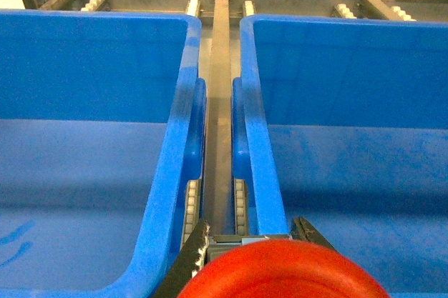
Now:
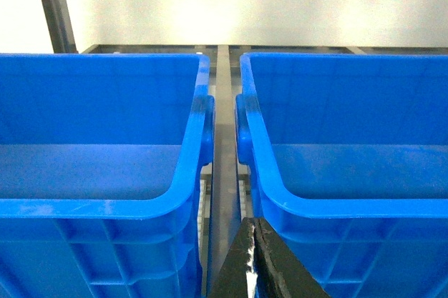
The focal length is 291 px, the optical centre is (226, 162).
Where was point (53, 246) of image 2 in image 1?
out of view
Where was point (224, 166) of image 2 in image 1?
[218, 156]
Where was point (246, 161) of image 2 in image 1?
[243, 178]
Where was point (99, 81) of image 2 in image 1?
[62, 46]
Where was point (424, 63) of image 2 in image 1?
out of view
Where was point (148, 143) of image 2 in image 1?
[129, 121]
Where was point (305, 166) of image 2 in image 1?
[311, 154]
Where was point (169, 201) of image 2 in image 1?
[123, 294]
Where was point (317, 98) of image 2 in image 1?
[332, 74]
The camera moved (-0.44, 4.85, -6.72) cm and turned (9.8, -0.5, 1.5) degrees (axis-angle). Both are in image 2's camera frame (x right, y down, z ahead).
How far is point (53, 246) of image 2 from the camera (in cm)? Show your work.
Same point in image 1: out of view, so can't triangulate
Depth ≈ 18.2 cm
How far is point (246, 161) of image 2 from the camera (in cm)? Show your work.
Same point in image 1: (243, 178)
Lens distortion: small
With the camera's turn undone = (243, 178) rotated by (-9.8, 0.5, -1.5) degrees = (247, 228)
Shift in y = 228 − 161 = 67 px
Pixels from centre = 228 − 162 = 66 px
Depth = (focal length × move down − pixels from centre × move ahead) / shift = (291 × 4.85 − 66 × (-6.72)) / 67 = (1411.35 − (-443.52)) / 67 = 1854.87 / 67 = 27.7 cm
